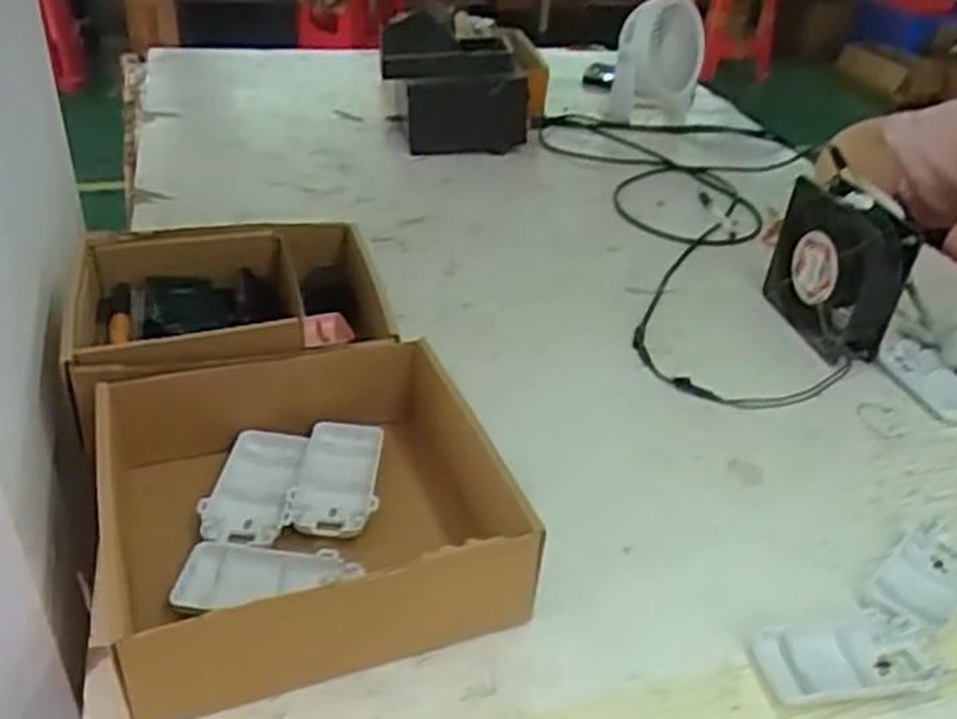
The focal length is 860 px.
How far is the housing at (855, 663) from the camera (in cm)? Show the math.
Endpoints: (758, 672), (922, 646)
Actual size ≈ 9.0 cm
Apparent size = √((922 - 758)² + (672 - 646)²) = 166 px
Depth = focal length × actual size / apparent size = 860 × 9.0 / 166 = 46.6 cm
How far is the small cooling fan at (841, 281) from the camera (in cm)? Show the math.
Endpoints: (882, 203), (820, 357)
Actual size ≈ 14.1 cm
Apparent size = √((882 - 820)² + (357 - 203)²) = 166 px
Depth = focal length × actual size / apparent size = 860 × 14.1 / 166 = 73.0 cm
